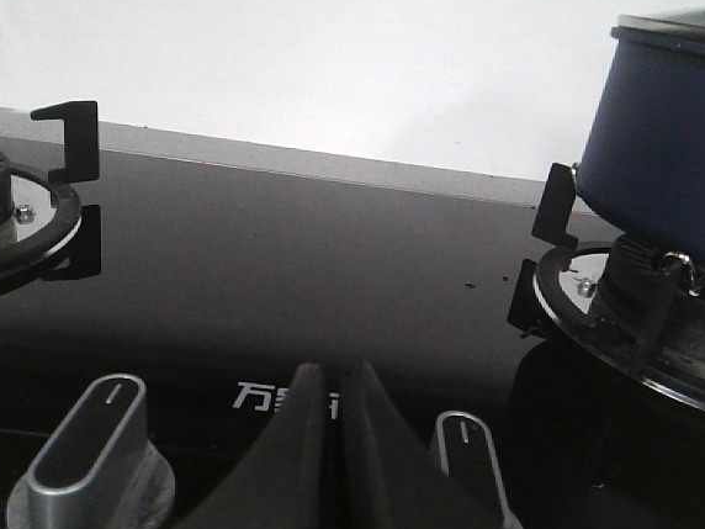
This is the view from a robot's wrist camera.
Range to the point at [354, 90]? The depth is 53.7cm.
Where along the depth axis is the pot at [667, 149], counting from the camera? 25.5cm.
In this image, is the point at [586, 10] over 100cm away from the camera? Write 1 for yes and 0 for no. 0
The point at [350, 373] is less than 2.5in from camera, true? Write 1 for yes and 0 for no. 0
